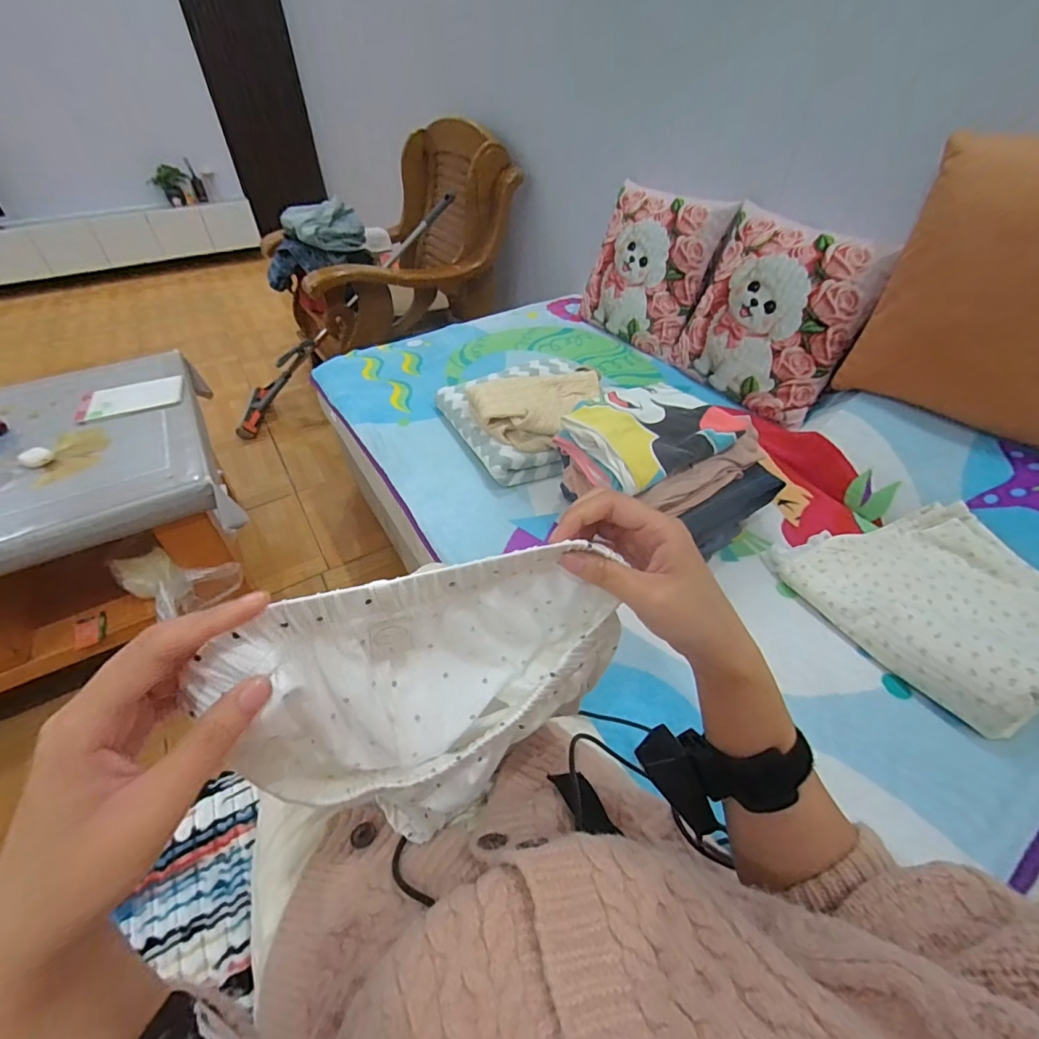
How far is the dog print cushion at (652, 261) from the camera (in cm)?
130.6
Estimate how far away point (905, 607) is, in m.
0.652
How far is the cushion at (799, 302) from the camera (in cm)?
106.5
